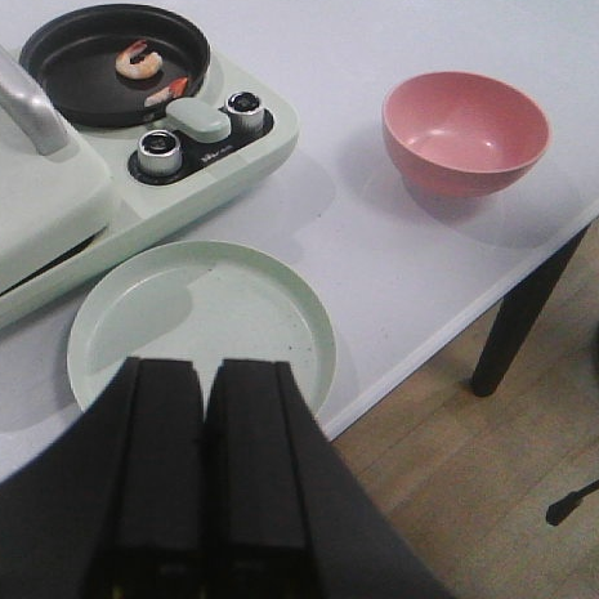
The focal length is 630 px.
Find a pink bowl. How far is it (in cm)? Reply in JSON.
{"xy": [463, 134], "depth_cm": 57.7}
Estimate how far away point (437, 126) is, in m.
0.59
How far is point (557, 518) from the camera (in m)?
1.14
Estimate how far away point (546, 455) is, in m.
1.22
